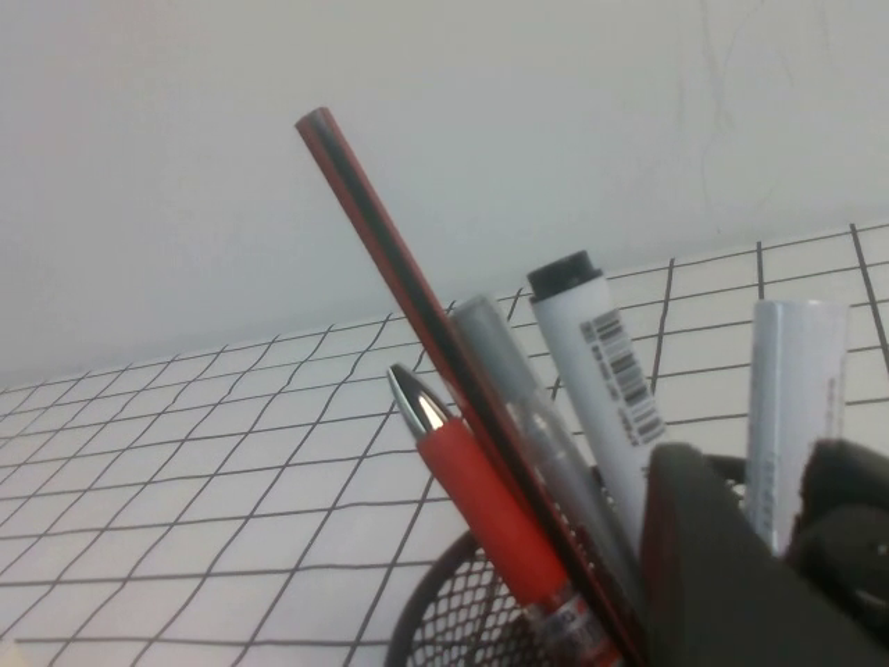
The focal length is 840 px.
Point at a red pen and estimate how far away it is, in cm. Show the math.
Location: (514, 542)
Edge pixels: (476, 535), (519, 507)
Apparent size = sqrt((519 - 476)**2 + (535 - 507)**2) = 51 px
Real size ~ 1.0 cm
Depth = focal length * real size / apparent size = 840 * 1.0 / 51 = 16.5 cm
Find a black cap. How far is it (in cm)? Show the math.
Location: (570, 271)
Edge pixels: (532, 287), (591, 263)
Apparent size = sqrt((591 - 532)**2 + (287 - 263)**2) = 64 px
Real size ~ 1.2 cm
Depth = focal length * real size / apparent size = 840 * 1.2 / 64 = 15.8 cm
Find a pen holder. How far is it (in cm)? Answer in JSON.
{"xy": [461, 617], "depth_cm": 17.4}
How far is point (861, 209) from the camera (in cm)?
46.6
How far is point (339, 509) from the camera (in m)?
0.400
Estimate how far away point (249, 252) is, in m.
0.622
